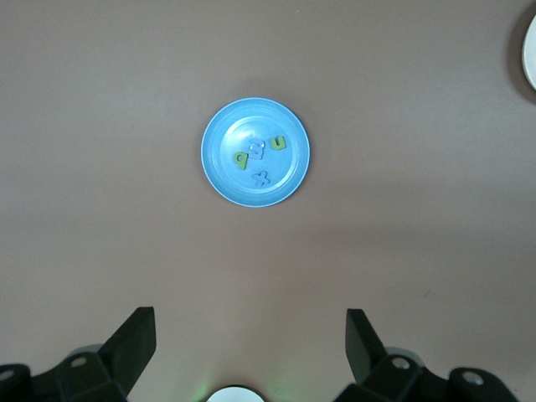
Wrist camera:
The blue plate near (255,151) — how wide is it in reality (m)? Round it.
around 0.20 m
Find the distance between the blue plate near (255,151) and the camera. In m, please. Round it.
around 0.61 m
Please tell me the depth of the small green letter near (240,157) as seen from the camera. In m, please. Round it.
around 0.61 m
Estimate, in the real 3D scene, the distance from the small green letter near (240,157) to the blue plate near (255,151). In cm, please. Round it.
around 3 cm
